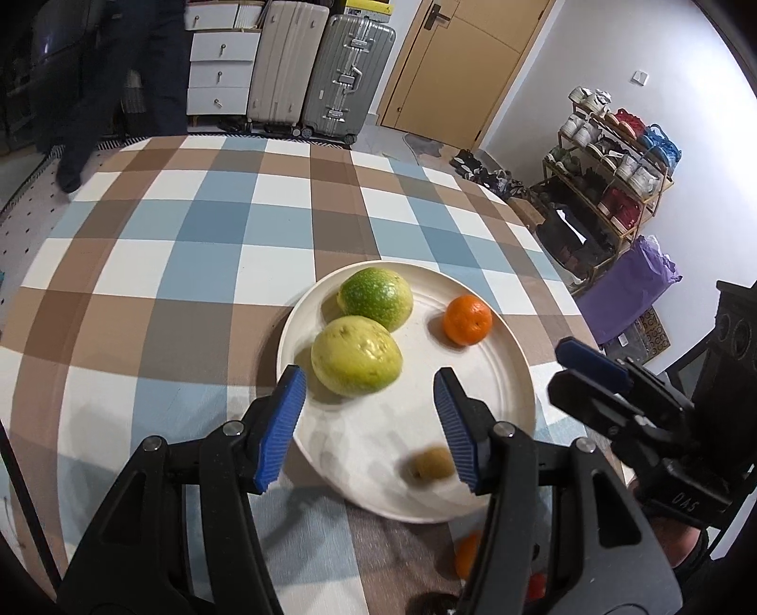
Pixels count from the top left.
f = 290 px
Q1. the green fruit at [356, 357], width
A1. That'd be about 4.8cm.

Q2. Quick one: the green fruit at [356, 357] or the small orange at [466, 323], which is farther out from the camera?
A2. The small orange sits farther back.

